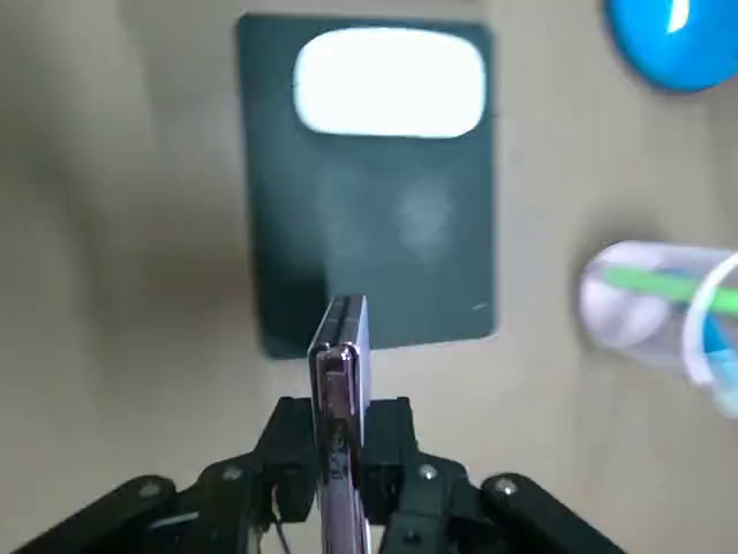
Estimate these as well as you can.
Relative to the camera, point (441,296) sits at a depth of 30.5 centimetres.
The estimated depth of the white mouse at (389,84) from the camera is 25.4 centimetres.
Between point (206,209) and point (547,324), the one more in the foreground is point (206,209).
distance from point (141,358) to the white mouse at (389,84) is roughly 22.0 centimetres
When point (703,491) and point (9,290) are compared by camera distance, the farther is point (703,491).
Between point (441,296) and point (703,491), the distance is 30.2 centimetres.
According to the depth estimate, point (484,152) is 29.8 centimetres from the camera.
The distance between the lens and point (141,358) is 27.1 centimetres.
